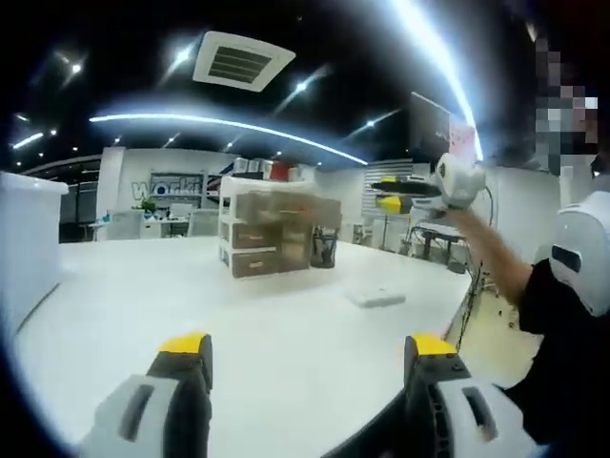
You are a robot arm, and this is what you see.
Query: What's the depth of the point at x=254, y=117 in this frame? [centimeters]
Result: 308.8 cm
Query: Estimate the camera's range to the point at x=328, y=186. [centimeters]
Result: 547.7 cm
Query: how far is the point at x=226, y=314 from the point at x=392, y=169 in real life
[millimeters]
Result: 5121 mm
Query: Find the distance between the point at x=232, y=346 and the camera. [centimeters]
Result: 22.0 cm
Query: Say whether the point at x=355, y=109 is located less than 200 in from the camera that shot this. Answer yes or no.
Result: yes
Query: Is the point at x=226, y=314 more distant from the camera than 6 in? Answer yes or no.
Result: yes
